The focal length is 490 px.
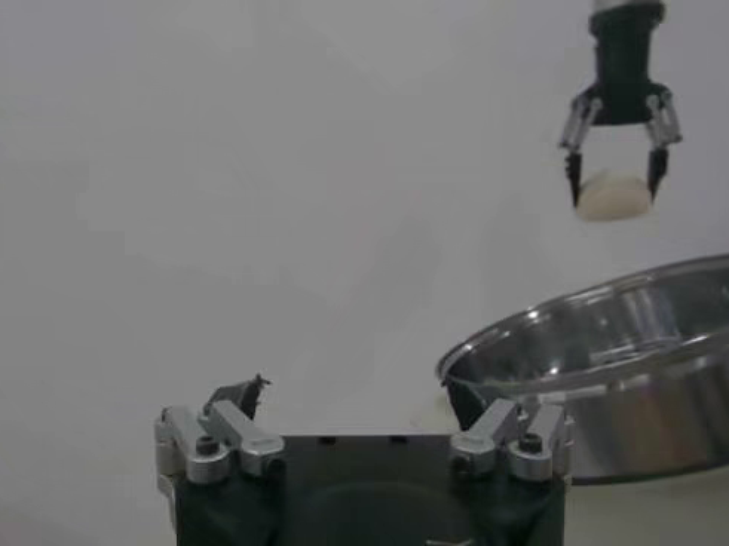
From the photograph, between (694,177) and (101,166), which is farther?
(694,177)

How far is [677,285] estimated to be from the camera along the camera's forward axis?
49.4cm

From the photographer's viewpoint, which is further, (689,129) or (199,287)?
(689,129)

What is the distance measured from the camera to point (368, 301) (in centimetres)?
69.9

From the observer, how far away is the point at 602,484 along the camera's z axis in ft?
1.042

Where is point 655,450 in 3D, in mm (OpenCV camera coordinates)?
(175, 107, 305)

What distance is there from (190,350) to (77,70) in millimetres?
403

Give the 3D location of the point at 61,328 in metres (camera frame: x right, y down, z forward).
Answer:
(-0.395, 0.073, 0.606)

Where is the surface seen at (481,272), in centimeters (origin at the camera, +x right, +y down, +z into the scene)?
(17.3, -0.1, 74.4)

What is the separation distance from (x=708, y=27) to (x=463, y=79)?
1.596 feet

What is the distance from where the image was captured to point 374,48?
73.0cm

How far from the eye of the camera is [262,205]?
2.205 feet

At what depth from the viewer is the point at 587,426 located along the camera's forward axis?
0.316 m

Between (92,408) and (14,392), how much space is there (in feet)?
0.324

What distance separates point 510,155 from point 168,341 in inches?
22.71

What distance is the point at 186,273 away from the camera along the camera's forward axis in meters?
0.643

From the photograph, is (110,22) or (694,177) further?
(694,177)

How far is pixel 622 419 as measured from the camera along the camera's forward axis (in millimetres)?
308

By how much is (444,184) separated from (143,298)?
460 millimetres

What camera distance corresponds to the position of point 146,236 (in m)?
0.634

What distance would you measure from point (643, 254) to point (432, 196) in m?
0.365
